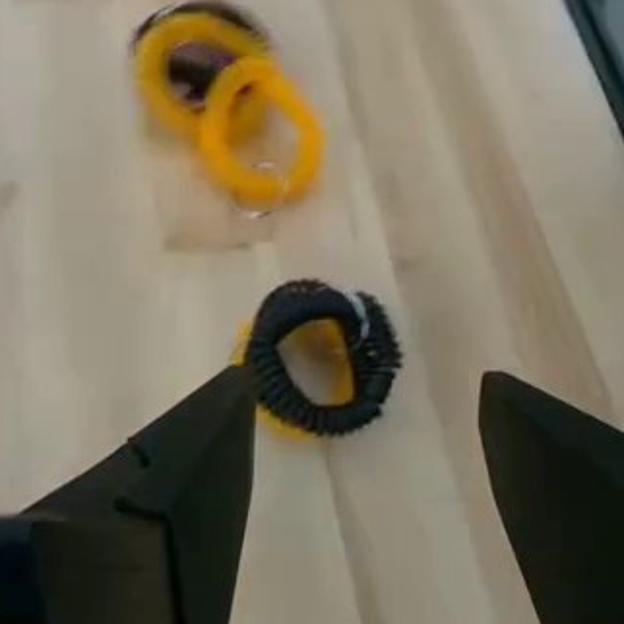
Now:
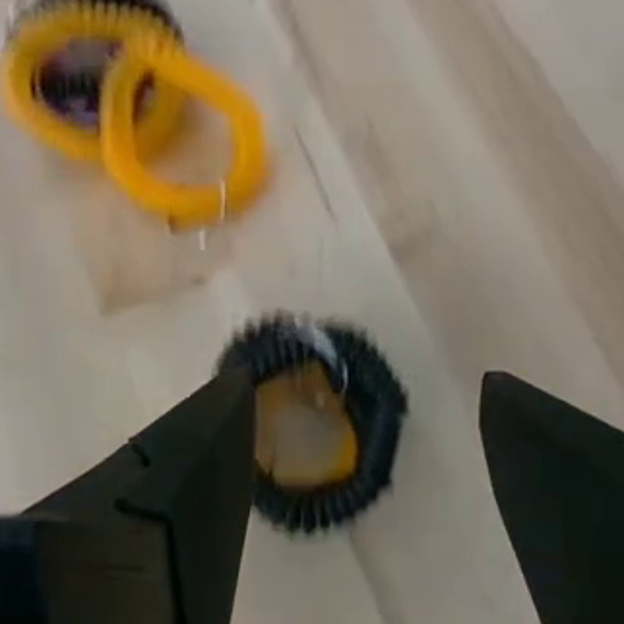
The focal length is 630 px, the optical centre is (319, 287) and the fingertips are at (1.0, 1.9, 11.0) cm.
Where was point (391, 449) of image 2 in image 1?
[385, 392]
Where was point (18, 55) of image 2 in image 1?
[153, 41]
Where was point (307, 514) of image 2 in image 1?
[314, 422]
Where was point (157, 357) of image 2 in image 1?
[202, 295]
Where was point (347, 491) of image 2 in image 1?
[348, 411]
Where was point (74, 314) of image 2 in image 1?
[139, 246]
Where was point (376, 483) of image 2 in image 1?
[371, 409]
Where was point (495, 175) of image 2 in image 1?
[473, 232]
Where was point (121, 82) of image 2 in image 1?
[228, 84]
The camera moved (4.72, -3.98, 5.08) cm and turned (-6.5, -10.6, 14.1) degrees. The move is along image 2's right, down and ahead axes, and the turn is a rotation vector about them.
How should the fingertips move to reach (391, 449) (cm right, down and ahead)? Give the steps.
In image 1: (385, 392)
Lens distortion: small
Without the rotation = (385, 392) rotated by (6.5, 10.6, -14.1) degrees = (520, 289)
Shift in y = 289 - 449 = -160 px
Pixels from centre = 289 - 287 = 2 px
Depth = (focal length * move down - pixels from centre * move ahead) / shift = (630 * (-3.98) - 2 * 5.08) / (-160) = (-2507.4 - 10.16) / (-160) = -2517.56 / (-160) = 15.7 cm
Right of the camera = (x - centre x) * depth / focal length = (391 - 319) * 15.7 / 630 = 1.8 cm
Down from the camera = (y - centre y) * depth / focal length = (449 - 287) * 15.7 / 630 = 4.0 cm
Offset = (right, down, depth) - fingertips = (1.8, 4.0, 15.7) - (1.0, 1.9, 11.0) = (0.8, 2.1, 4.7) cm
Would the fingertips close on that exact spot? no
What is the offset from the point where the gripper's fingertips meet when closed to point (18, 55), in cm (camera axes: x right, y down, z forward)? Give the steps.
In image 1: (153, 41)
Lens distortion: small
Without the rotation = (153, 41) rotated by (6.5, 10.6, -14.1) degrees = (204, 2)
Shift in x = 204 - 18 = 186 px
Pixels from centre = 204 - 319 = -115 px
Depth = (focal length * move right - pixels from centre * move ahead) / shift = (630 * 4.72 - (-115) * 5.08) / 186 = (2973.6 - (-584.2)) / 186 = 3557.8 / 186 = 19.1 cm
Right of the camera = (x - centre x) * depth / focal length = (18 - 319) * 19.1 / 630 = -9.1 cm
Down from the camera = (y - centre y) * depth / focal length = (55 - 287) * 19.1 / 630 = -7.0 cm
Offset = (right, down, depth) - fingertips = (-9.1, -7.0, 19.1) - (1.0, 1.9, 11.0) = (-10.1, -8.9, 8.1) cm
Would the fingertips close on that exact spot? no
